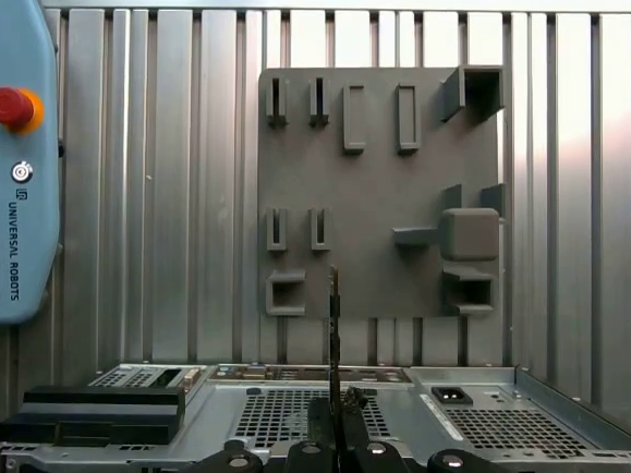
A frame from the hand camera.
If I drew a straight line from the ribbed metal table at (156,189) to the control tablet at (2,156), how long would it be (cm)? 12.0
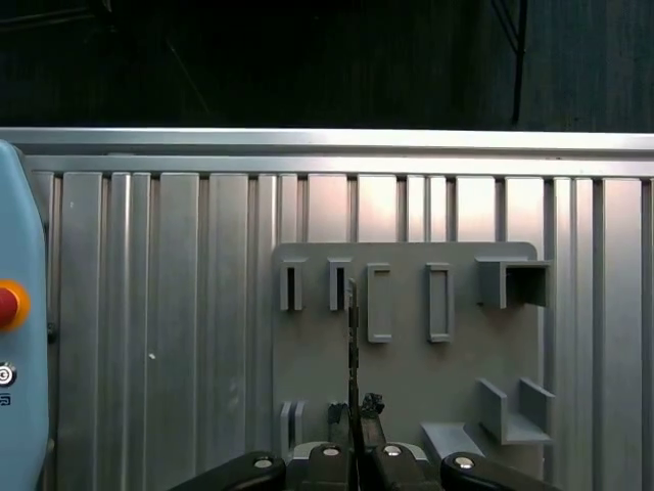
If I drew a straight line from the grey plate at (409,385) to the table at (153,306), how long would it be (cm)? 21.0
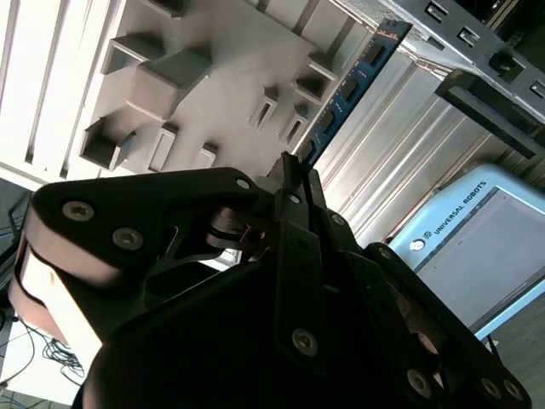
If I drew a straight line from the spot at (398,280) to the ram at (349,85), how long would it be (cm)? 8.9
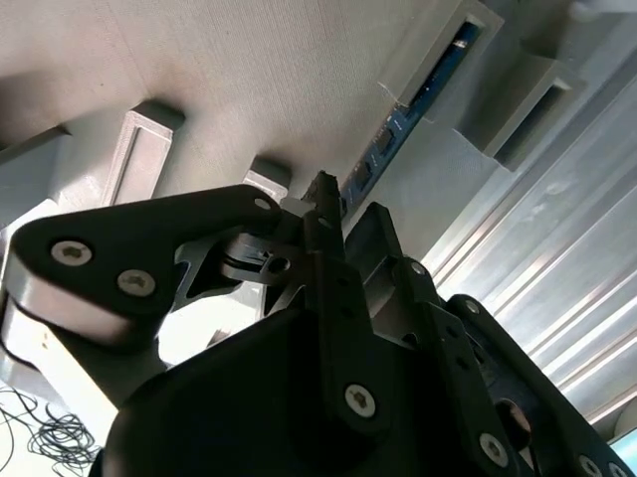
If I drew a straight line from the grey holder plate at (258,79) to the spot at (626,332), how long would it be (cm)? 23.6
